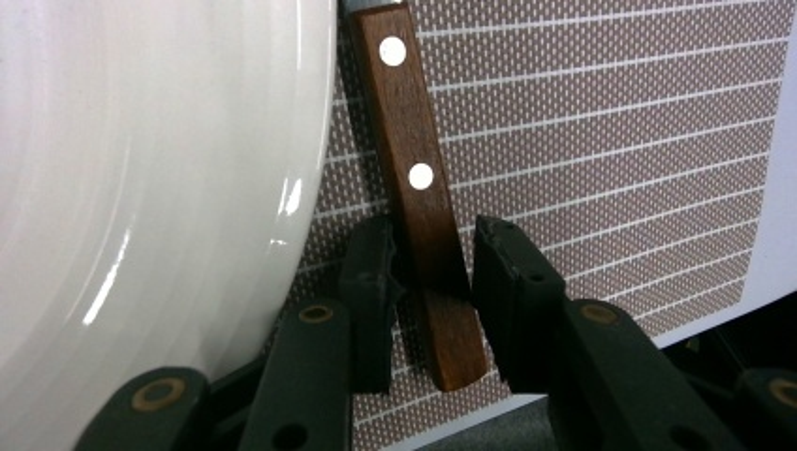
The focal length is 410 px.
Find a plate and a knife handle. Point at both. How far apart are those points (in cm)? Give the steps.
Plate: at (168, 96), depth: about 5.8 cm
Knife handle: at (382, 29), depth: about 7.6 cm
Gap in the image plane: about 3.5 cm
Depth gap = 7.6 - 5.8 = 1.8 cm
Straight-line distance = sqrt(gap in the image plane^2 + depth gap^2) = sqrt(3.5^2 + 1.8^2) = 3.9 cm
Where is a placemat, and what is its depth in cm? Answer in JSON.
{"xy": [604, 98], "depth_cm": 11.9}
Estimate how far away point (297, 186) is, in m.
0.061
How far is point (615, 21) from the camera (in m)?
0.113
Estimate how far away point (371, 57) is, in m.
0.077
